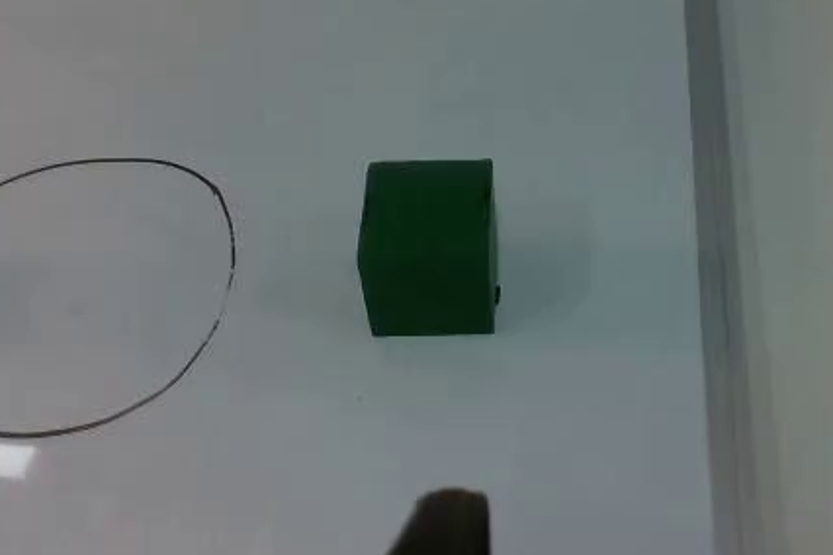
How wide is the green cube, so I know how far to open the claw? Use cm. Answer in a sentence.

Side to side, the width of the green cube is about 5.1 cm.

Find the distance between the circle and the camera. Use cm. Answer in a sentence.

The range from the camera to the circle is 49.6 cm.

